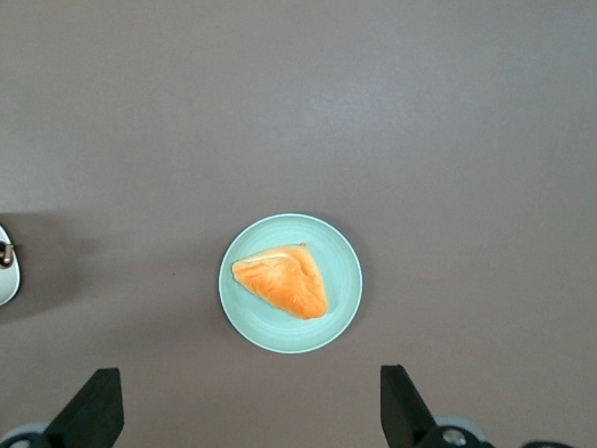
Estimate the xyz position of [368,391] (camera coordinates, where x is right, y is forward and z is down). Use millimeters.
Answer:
(103, 658, 248)

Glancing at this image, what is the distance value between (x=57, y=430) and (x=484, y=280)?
628 mm

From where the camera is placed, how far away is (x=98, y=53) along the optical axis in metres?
0.589

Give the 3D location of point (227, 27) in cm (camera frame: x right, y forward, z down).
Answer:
(-9.8, 58.9, -26.9)

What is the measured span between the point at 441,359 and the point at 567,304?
0.199 meters

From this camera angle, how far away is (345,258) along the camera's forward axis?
619 millimetres

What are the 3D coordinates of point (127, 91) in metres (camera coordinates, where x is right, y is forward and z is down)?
(-0.239, 0.596, -0.184)

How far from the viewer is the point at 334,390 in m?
0.656

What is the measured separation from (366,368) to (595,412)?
0.348 metres

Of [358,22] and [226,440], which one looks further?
[226,440]

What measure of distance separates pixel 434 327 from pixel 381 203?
0.199 m

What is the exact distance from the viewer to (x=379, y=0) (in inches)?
23.21

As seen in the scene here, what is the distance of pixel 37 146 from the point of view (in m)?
0.602

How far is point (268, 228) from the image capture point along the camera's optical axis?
616 mm

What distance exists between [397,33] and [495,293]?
15.47 inches

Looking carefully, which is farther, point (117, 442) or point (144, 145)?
point (117, 442)

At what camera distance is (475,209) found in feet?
2.060

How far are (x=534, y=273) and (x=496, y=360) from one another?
0.461 ft

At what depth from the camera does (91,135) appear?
0.602 meters

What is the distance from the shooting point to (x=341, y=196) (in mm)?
621

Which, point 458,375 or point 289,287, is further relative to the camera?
point 458,375
